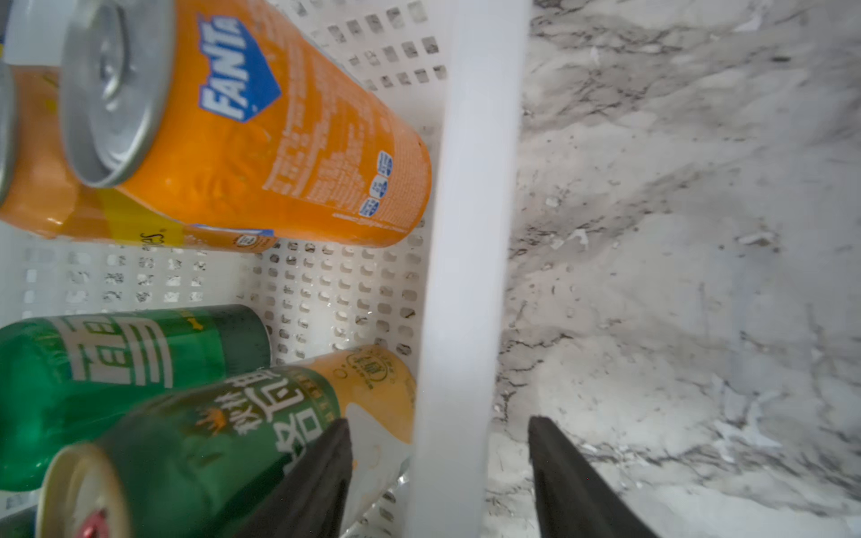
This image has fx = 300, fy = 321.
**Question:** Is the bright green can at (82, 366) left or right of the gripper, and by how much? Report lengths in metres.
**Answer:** Laterally, the bright green can at (82, 366) lies away from the gripper tips by 0.142 m to the left.

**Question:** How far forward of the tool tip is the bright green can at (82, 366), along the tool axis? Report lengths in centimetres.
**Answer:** In the gripper's forward direction, the gap from the tips to the bright green can at (82, 366) measures 2.8 cm.

